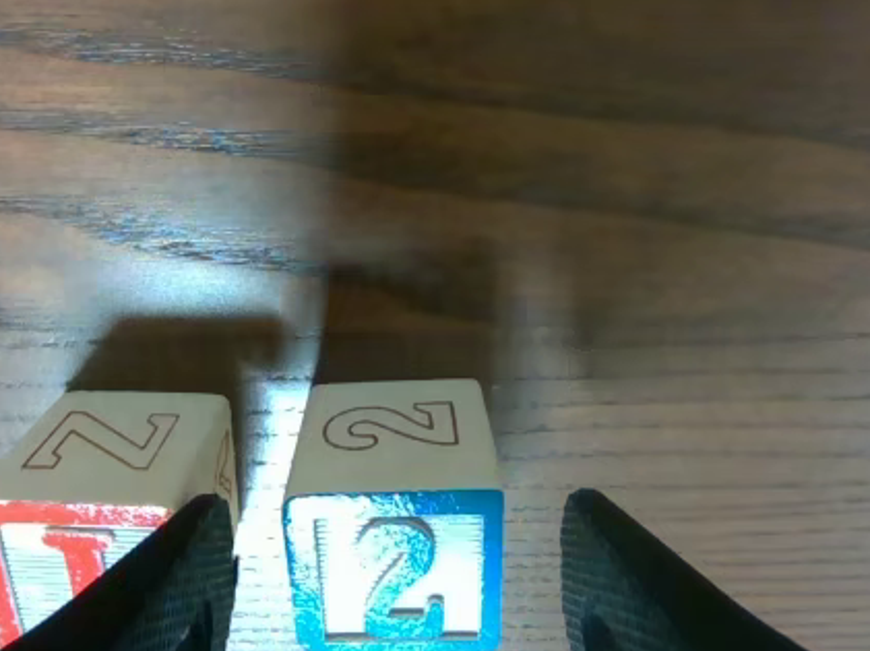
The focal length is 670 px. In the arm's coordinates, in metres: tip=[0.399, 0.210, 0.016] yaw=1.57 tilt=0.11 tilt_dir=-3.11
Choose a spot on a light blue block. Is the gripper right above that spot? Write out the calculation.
Light blue block: pixel (397, 563)
Spot straight below the gripper: (387, 545)
Offset right in the picture ~ 0.002 m
Offset up in the picture ~ 0.000 m
Picture right, in the arm's axes = (cos(yaw), sin(yaw)) = (cos(1.57), sin(1.57)) = (0.001, 1.000)
Picture up, in the arm's axes = (-sin(yaw), cos(yaw)) = (-1.000, 0.001)
Move = offset right * picture right + offset up * picture up = 0.002 * (0.001, 1.000) + 0.000 * (-1.000, 0.001) = (0.000, 0.002) m
Target = tip + move = (0.399, 0.210) + (0.000, 0.002) = (0.399, 0.212) m
Length of the move = sqrt(0.000**2 + 0.002**2) = 0.002 m
Lined up (within 0.02 m)? 0.002 < 0.02, so yes
